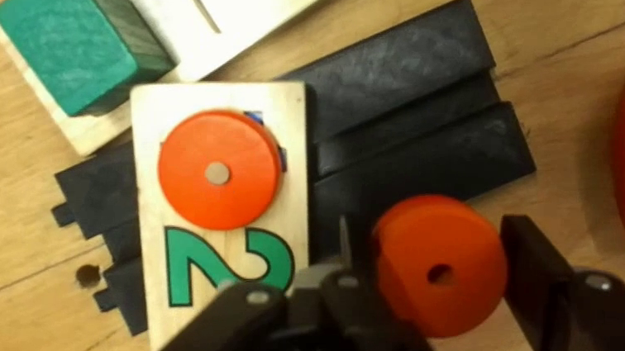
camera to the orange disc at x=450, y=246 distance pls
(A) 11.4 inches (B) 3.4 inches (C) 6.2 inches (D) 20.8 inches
C
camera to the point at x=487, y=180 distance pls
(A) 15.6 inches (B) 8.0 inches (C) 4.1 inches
B
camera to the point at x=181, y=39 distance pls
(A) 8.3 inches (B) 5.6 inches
A
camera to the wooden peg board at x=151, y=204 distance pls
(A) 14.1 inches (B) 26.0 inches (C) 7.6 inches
C
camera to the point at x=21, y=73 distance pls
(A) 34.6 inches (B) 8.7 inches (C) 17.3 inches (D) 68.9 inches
B
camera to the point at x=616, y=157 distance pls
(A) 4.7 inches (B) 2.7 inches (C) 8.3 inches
C
